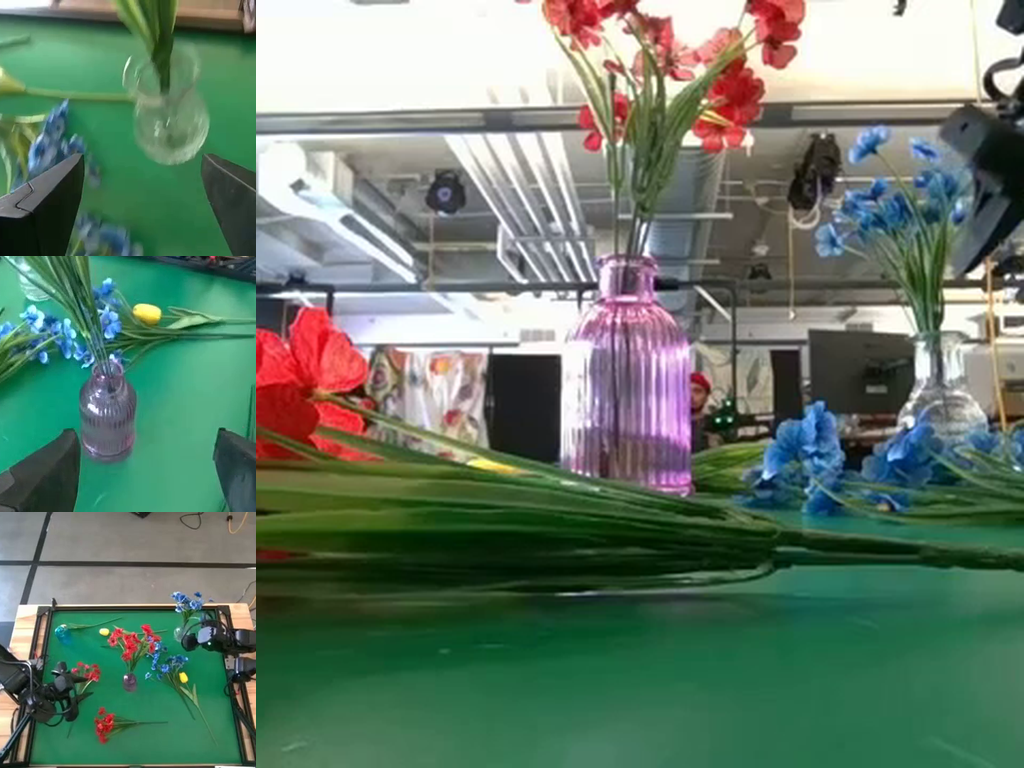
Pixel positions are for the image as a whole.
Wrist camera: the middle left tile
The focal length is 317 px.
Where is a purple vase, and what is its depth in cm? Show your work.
Location: (106, 416)
Edges: (80, 409), (134, 409)
Apparent size = 134 - 80 = 54 px
Physical size: about 5.6 cm
Depth = focal length * physical size / apparent size = 317 * 5.6 / 54 = 32.9 cm
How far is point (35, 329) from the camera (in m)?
0.464
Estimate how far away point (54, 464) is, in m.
0.077
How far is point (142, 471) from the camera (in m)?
0.366
